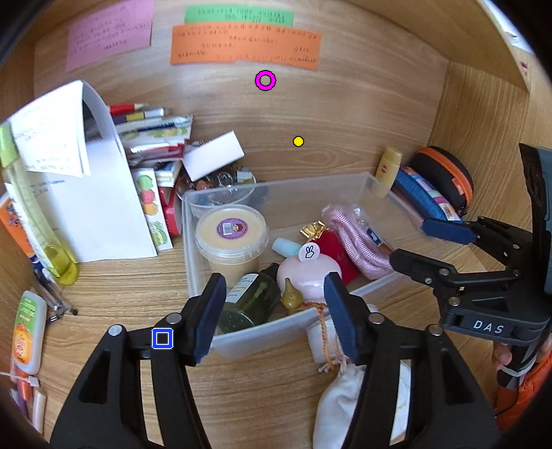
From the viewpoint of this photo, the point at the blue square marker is 6.0cm away.
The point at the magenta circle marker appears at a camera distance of 24.7cm.
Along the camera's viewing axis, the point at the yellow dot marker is 32.3cm out.
